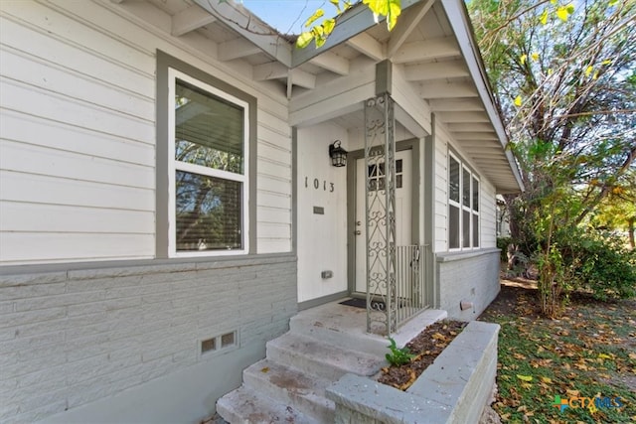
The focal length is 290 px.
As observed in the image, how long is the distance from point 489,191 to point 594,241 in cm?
253

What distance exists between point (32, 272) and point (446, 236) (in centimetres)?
456

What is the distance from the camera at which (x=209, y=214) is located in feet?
8.76

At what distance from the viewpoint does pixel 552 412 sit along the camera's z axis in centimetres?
269

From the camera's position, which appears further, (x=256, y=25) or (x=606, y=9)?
(x=606, y=9)

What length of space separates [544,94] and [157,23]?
514cm

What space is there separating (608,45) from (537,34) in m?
3.80

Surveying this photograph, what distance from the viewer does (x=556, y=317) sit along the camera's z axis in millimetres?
5723

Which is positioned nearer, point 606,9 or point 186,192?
point 186,192

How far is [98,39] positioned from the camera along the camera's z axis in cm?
202

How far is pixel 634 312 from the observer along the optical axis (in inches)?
239

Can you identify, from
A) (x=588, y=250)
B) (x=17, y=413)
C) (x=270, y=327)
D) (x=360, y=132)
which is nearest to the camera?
(x=17, y=413)

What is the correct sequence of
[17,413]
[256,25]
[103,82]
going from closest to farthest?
[17,413] < [103,82] < [256,25]

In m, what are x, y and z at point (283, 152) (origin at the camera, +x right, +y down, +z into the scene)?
(-0.40, -0.69, 3.41)

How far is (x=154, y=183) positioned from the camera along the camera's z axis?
227 centimetres

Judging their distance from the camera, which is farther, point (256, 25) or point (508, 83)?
point (508, 83)

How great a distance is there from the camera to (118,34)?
2.11 meters

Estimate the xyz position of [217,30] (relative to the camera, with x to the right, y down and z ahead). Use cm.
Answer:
(-87, -156, 253)

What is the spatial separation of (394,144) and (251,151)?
144 cm

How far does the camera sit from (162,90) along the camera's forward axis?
235 cm

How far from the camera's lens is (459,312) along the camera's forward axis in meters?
4.75

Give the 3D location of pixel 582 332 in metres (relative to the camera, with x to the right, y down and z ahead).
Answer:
(4.39, 1.99, 4.88)

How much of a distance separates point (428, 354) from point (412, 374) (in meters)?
0.36
